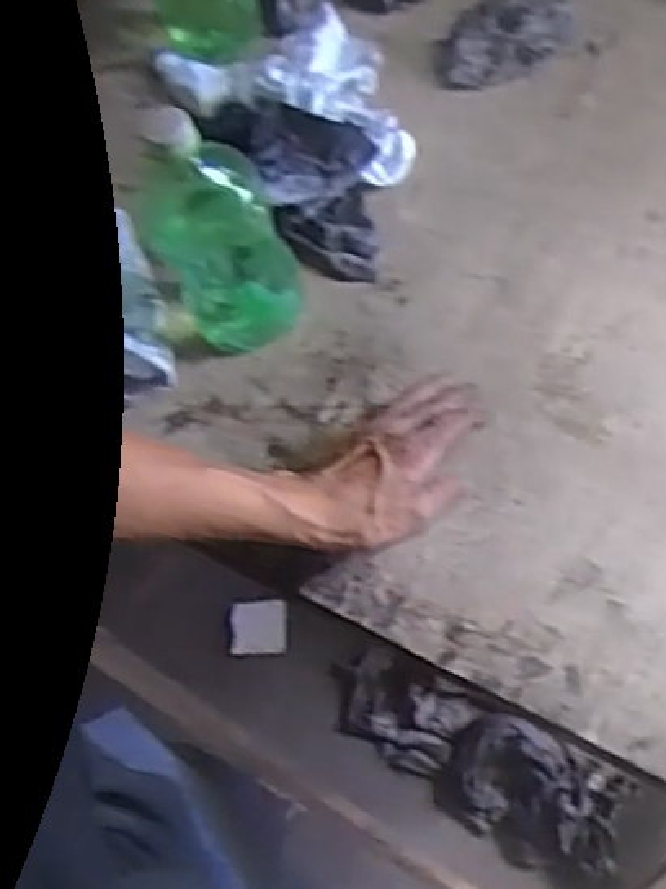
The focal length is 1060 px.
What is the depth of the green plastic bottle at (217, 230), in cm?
75.5
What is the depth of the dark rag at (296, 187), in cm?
88.2
